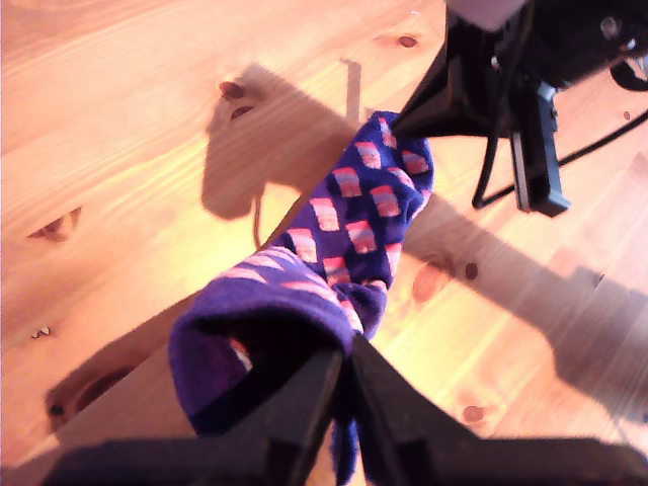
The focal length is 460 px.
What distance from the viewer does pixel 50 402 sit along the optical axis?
237 millimetres

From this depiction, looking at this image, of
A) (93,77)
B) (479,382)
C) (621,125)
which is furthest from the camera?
(621,125)

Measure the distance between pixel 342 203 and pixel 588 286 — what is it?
23.8 centimetres

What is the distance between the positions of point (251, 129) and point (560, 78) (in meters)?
0.197

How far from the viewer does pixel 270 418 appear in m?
0.086

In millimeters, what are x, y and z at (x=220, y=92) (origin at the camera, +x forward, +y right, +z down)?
(318, -80, -110)

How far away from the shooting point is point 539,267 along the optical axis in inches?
14.88

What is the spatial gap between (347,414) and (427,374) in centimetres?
21.3

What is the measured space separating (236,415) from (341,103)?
0.895 feet

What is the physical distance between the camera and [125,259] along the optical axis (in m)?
0.268

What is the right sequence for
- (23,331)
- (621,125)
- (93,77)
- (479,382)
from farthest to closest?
1. (621,125)
2. (479,382)
3. (93,77)
4. (23,331)

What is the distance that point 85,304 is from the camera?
25.4 cm

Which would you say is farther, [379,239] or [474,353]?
[474,353]

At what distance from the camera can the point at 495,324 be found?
34.8cm

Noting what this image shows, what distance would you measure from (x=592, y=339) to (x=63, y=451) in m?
0.378

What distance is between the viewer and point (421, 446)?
59 mm

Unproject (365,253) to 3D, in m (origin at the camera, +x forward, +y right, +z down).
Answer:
(0.293, 0.019, 0.001)

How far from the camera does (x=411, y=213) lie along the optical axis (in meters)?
0.310

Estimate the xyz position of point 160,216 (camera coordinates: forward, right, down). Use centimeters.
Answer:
(28.1, -10.7, -2.2)

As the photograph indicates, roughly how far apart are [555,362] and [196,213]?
28.9cm

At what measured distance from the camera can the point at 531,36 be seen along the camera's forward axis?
0.622 feet

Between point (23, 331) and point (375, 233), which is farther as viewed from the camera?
point (375, 233)

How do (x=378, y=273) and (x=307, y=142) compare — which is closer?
(x=378, y=273)
